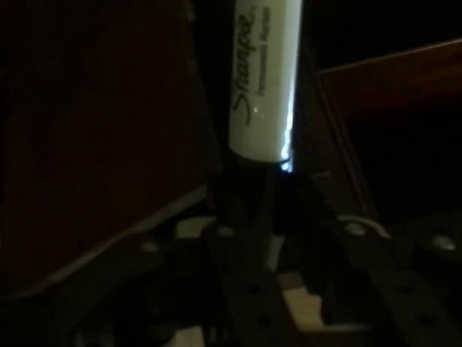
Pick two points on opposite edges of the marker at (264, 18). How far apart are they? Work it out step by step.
Actual size ≈ 1.8 cm
Edge pixels: (234, 17), (301, 21)
Size in pixels = √((301 − 234)² + (21 − 17)²) = 67 px
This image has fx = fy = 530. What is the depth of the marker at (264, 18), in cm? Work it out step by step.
Distance = focal length × actual size / size in pixels = 530 × 1.8 / 67 = 14.2 cm
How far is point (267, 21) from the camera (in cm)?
14.1
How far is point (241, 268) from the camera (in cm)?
10.3
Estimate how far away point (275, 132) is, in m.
0.15
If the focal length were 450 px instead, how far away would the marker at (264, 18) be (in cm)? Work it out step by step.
Distance = focal length × actual size / size in pixels = 450 × 1.8 / 67 = 12.1 cm
